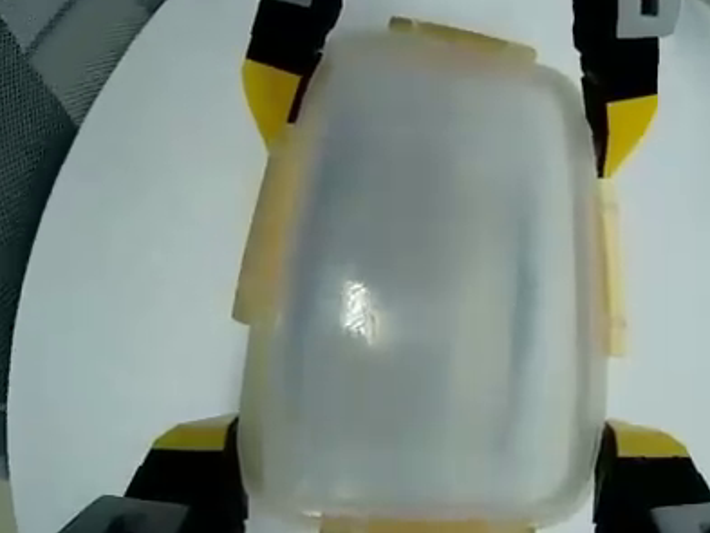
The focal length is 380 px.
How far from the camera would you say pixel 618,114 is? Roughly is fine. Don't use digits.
Ten centimetres.

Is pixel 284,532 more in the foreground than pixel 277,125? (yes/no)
No.

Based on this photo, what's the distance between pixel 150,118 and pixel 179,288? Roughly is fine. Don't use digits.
Eleven centimetres.

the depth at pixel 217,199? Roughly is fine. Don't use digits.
Nineteen centimetres.

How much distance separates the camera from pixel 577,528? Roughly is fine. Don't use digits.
Fourteen centimetres.

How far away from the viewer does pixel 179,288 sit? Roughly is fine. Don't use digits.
Eighteen centimetres.

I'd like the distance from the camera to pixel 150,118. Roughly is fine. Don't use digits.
Twenty centimetres.

